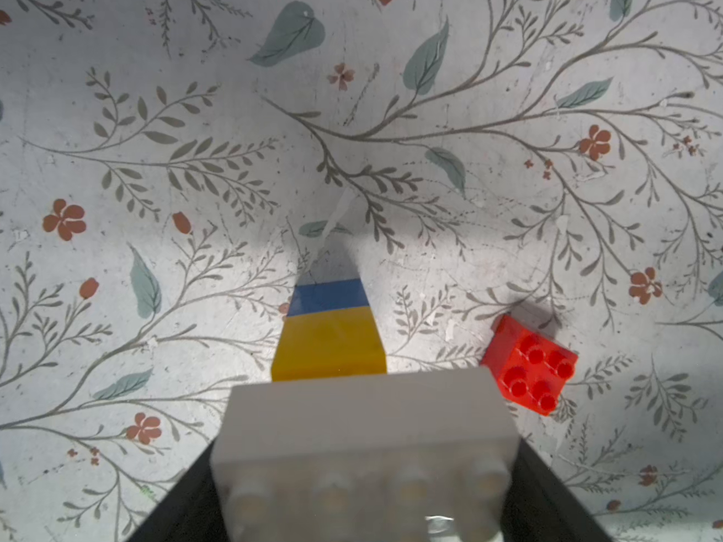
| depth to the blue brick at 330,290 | 7 inches |
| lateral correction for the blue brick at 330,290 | left |
